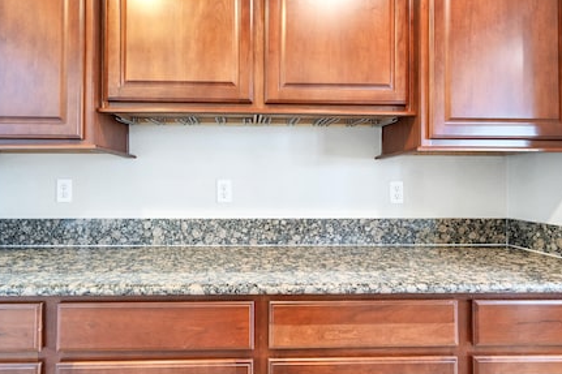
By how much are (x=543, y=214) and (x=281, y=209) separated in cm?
109

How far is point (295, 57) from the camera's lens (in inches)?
55.3

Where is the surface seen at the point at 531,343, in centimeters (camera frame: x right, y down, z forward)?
(75, 47, 124)

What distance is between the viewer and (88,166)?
1.72 meters

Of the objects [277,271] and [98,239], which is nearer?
[277,271]

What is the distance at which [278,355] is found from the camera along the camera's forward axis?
1.19 meters

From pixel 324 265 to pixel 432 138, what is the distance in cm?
60

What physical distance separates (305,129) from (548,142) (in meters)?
0.92

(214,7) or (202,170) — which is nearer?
(214,7)

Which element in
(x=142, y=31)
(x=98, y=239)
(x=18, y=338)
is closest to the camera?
(x=18, y=338)

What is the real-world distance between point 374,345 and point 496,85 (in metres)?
1.00

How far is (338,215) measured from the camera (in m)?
1.81

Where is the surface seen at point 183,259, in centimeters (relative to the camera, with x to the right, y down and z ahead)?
(-38, 28, 149)

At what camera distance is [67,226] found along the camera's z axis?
5.55 feet

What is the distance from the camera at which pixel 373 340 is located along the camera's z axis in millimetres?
1203

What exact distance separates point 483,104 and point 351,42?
1.71 ft

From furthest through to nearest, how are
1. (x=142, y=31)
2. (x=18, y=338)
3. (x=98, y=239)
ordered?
1. (x=98, y=239)
2. (x=142, y=31)
3. (x=18, y=338)

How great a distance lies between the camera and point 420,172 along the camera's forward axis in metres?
1.86

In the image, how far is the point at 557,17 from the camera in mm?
1456

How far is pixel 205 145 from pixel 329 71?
0.66 meters

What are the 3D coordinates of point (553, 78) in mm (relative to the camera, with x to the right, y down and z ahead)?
(972, -389, 1461)

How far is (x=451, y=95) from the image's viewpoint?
1.42 metres

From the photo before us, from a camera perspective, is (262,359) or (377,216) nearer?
(262,359)
